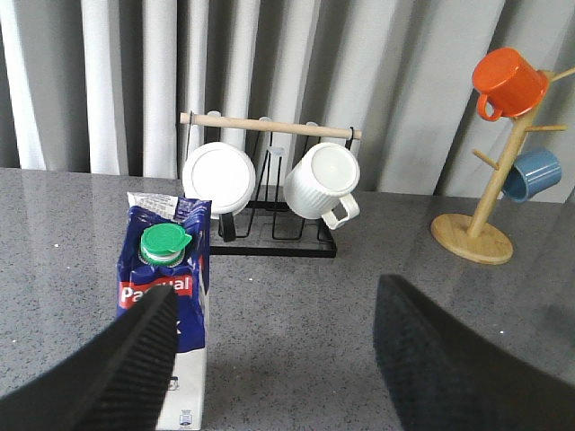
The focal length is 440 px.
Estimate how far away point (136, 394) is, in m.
0.084
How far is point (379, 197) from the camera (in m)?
0.837
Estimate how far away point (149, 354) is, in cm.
9.1
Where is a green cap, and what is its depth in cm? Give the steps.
Position in the image: (164, 241)
Edge pixels: (143, 232), (183, 253)
Size in pixels = sqrt((183 - 143)^2 + (253 - 232)^2) = 45 px
Physical size: about 3.3 cm
Depth = focal length * physical size / size in pixels = 440 * 3.3 / 45 = 32.3 cm
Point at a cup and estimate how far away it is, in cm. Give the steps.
Position in the image: (320, 183)
Edge pixels: (299, 162), (358, 213)
Size in pixels = sqrt((358 - 299)^2 + (213 - 162)^2) = 78 px
Physical size: about 10.1 cm
Depth = focal length * physical size / size in pixels = 440 * 10.1 / 78 = 57.0 cm
